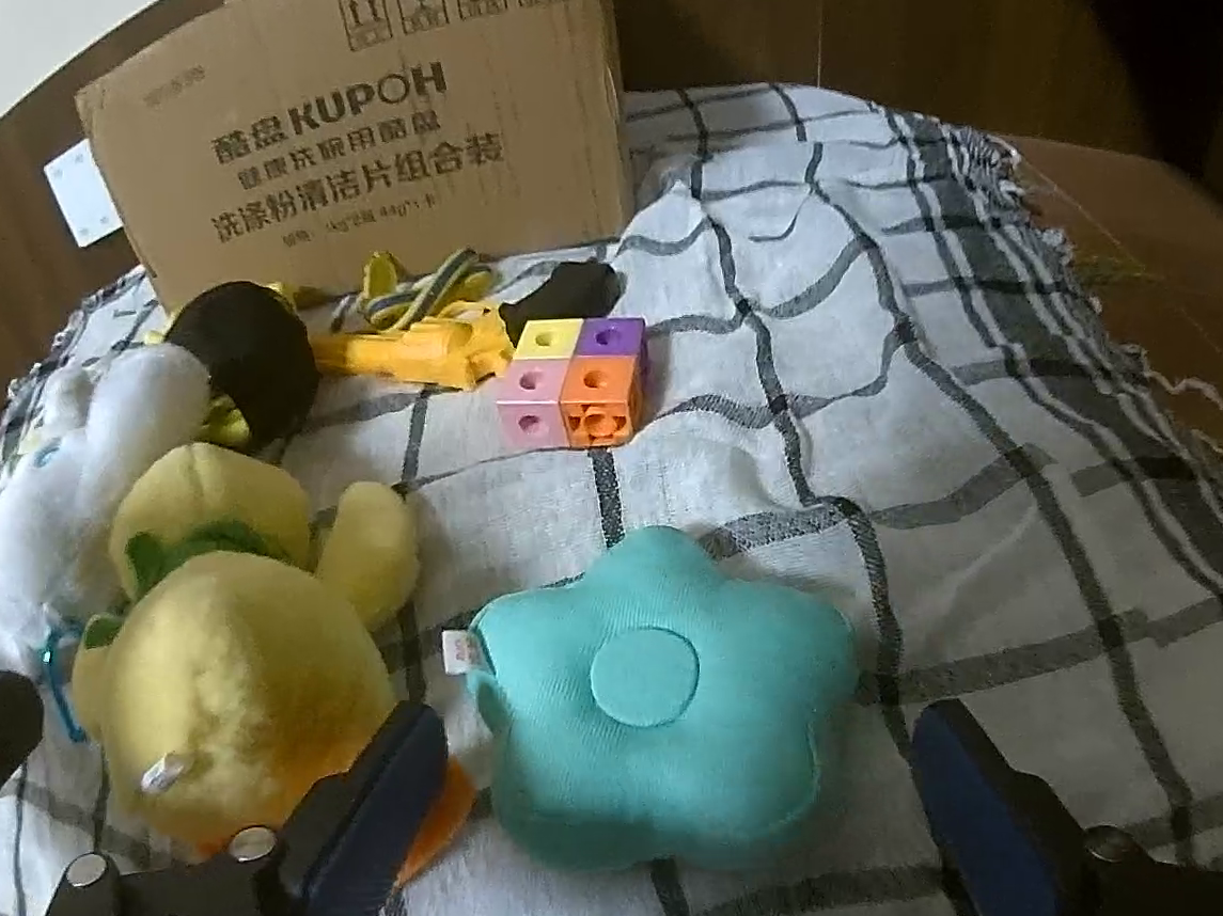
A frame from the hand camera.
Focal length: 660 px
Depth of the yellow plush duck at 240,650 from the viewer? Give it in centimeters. about 9.0 cm
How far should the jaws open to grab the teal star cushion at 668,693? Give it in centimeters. about 7.2 cm
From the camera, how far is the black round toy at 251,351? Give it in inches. about 7.1 in
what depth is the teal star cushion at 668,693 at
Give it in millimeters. about 119 mm
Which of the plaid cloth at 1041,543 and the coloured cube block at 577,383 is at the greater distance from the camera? the coloured cube block
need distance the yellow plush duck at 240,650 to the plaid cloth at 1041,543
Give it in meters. about 0.176 m
